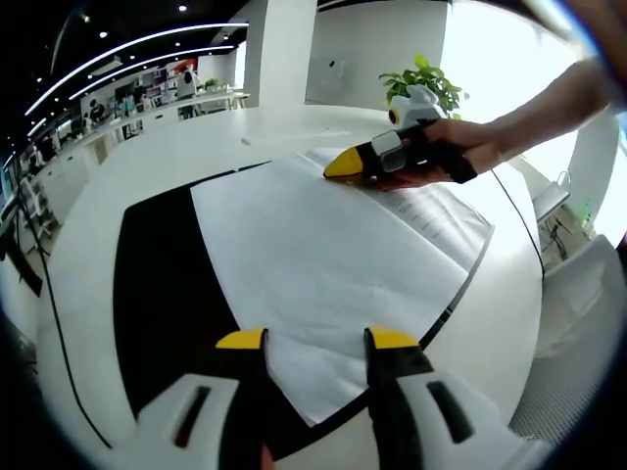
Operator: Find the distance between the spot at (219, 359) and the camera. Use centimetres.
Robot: Around 7.2 centimetres
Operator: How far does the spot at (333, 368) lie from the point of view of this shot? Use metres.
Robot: Around 0.108 metres
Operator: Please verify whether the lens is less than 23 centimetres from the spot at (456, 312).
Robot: Yes
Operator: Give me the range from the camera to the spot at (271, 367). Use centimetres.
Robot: Around 10.5 centimetres
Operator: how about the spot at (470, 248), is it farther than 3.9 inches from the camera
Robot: Yes
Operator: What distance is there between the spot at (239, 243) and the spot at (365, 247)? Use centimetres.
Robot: Around 11.5 centimetres
